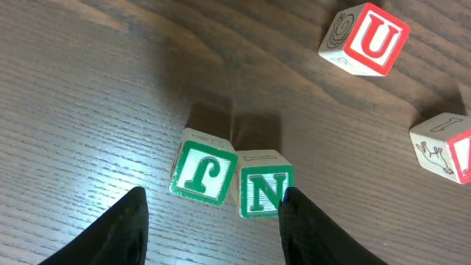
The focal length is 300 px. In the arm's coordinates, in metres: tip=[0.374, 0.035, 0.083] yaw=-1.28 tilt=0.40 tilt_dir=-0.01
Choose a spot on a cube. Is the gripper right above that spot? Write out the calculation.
Cube: at (204, 165)
Going straight down, the gripper lands at: (194, 154)
Gap right in the image ≈ 0.005 m
Gap up in the image ≈ -0.006 m
Image right, in the arm's axes = (cos(yaw), sin(yaw)) = (cos(-1.28), sin(-1.28)) = (0.287, -0.958)
Image up, in the arm's axes = (-sin(yaw), cos(yaw)) = (0.958, 0.287)
Move = gap right * image right + gap up * image up = 0.005 * (0.287, -0.958) + (-0.006) * (0.958, 0.287) = (-0.004, -0.007) m
Target = tip + move = (0.374, 0.035) + (-0.004, -0.007) = (0.370, 0.028) m
Distance to move = sqrt((-0.004)^2 + (-0.007)^2) = 0.008 m
Lined up (within 0.02 m)? 0.008 < 0.02, so yes
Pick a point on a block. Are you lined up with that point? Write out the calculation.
Block: at (368, 35)
Going straight down, the gripper lands at: (194, 154)
Gap right in the image ≈ 0.092 m
Gap up in the image ≈ 0.062 m
Image right, in the arm's axes = (cos(yaw), sin(yaw)) = (cos(-1.28), sin(-1.28)) = (0.287, -0.958)
Image up, in the arm's axes = (-sin(yaw), cos(yaw)) = (0.958, 0.287)
Move = gap right * image right + gap up * image up = 0.092 * (0.287, -0.958) + 0.062 * (0.958, 0.287) = (0.086, -0.070) m
Target = tip + move = (0.374, 0.035) + (0.086, -0.070) = (0.460, -0.035) m
Distance to move = sqrt(0.086^2 + (-0.070)^2) = 0.111 m
Lined up (within 0.02 m)? 0.111 >= 0.02, so no
